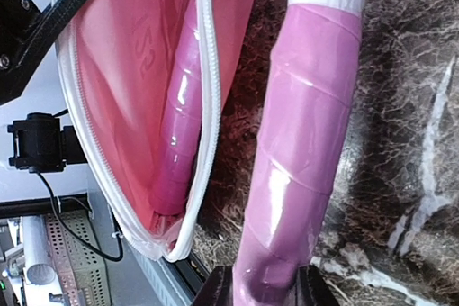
> Is the white zip at (152, 247) beyond where the jaws end up after a 3 inches advance along their pointing direction?
[a] No
[b] Yes
[a] No
> Should the TCP slide left or right to align with the white zip at (152, 247)?
[a] right
[b] left
[b] left
